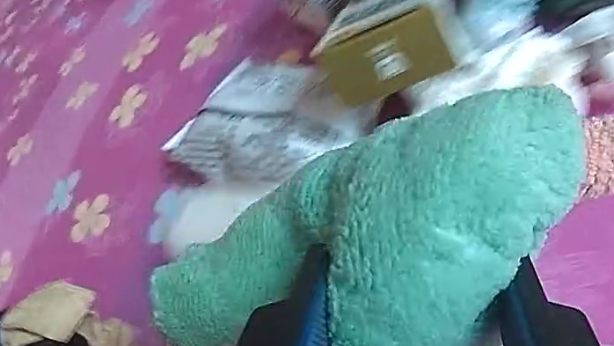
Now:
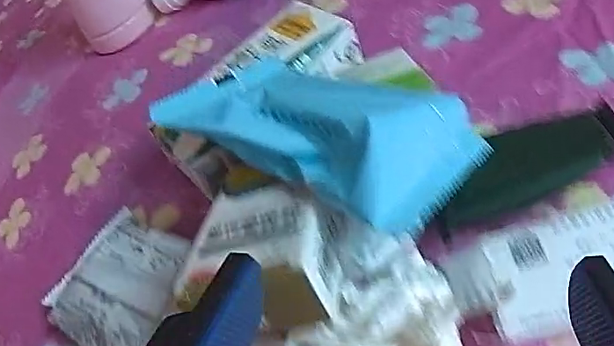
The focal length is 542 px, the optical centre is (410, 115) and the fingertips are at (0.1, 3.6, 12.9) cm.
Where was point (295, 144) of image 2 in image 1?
out of view
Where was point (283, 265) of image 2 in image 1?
[413, 9]
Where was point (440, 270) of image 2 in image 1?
[553, 34]
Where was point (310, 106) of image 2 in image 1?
out of view
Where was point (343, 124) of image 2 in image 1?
out of view
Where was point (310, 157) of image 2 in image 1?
out of view
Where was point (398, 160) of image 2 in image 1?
out of view
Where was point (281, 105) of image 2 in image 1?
out of view
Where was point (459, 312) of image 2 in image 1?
[574, 63]
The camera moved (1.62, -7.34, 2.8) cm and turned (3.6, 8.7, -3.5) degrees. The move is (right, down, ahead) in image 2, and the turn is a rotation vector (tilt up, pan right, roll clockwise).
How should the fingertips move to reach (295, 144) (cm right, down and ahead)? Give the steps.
Match in image 1: out of view, so can't triangulate
Depth by eye ~ 19.6 cm
Right of the camera = (x - centre x) * depth / focal length = (295 - 410) * 19.6 / 542 = -4.2 cm
Down from the camera = (y - centre y) * depth / focal length = (144 - 115) * 19.6 / 542 = 1.0 cm
From the fingertips = (right, down, depth) - fingertips = (-4.2, 1.0, 19.6) - (0.1, 3.6, 12.9) = (-4.3, -2.6, 6.7) cm
Between the fingers? no
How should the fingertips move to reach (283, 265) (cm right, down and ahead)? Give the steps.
Match in image 1: (413, 9)
Lens distortion: small
Without the rotation = (413, 9) rotated by (-3.6, -8.7, 3.5) degrees = (336, 41)
Parallax in y = 41 - 265 = -224 px
Pixels from centre = 41 - 115 = -74 px
Depth = (focal length * move down - pixels from centre * move ahead) / parallax = (542 * (-7.34) - (-74) * 2.8) / (-224) = (-3978.28 - (-207.2)) / (-224) = -3771.08 / (-224) = 16.8 cm
Right of the camera ~ -4.1 cm
Down from the camera ~ 4.9 cm
From the fingertips = (right, down, depth) - fingertips = (-4.1, 4.9, 16.8) - (0.1, 3.6, 12.9) = (-4.2, 1.3, 3.9) cm
Between the fingers? no
